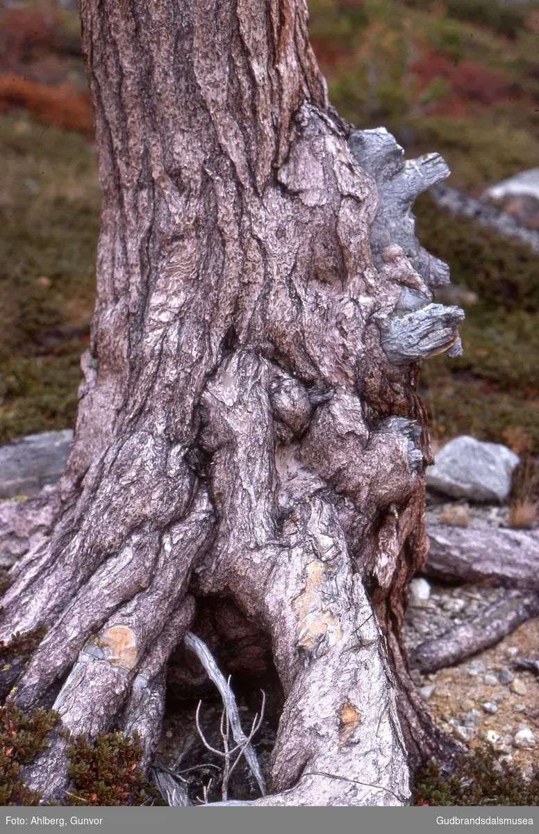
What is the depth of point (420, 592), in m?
4.949
